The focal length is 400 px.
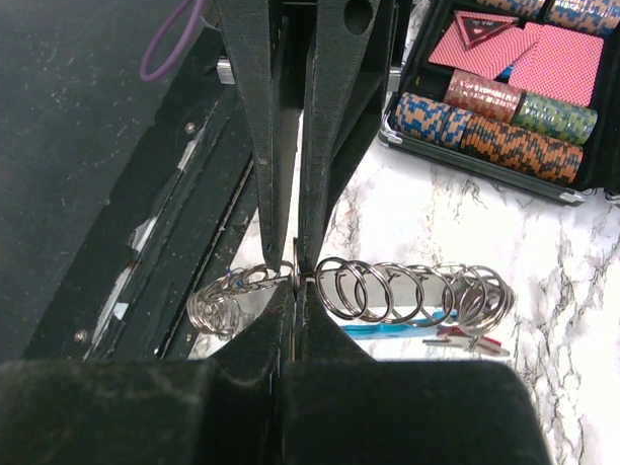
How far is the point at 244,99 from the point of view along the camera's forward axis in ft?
0.40

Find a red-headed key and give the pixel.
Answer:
[464,343]

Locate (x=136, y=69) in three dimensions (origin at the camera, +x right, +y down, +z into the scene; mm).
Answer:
(-206, -194, 473)

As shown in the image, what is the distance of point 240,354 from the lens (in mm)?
83

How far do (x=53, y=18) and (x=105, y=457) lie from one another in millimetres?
640

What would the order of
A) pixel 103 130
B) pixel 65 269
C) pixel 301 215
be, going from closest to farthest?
1. pixel 301 215
2. pixel 65 269
3. pixel 103 130

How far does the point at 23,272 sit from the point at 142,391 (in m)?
0.46

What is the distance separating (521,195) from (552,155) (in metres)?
0.05

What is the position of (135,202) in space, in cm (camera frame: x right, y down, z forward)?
(-18.3, -3.2, 41.8)

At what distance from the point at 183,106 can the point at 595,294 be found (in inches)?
18.18

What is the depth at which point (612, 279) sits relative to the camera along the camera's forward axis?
36.4 centimetres

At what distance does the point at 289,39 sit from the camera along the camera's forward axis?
131 mm

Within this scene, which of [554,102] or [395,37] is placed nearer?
[395,37]

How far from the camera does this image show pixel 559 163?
1.171 ft

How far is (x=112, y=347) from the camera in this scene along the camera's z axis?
0.38 m

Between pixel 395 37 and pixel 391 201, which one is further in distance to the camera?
pixel 391 201

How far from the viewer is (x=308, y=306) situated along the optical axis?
0.387 feet

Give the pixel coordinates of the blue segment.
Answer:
(388, 328)

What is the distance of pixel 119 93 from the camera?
463mm
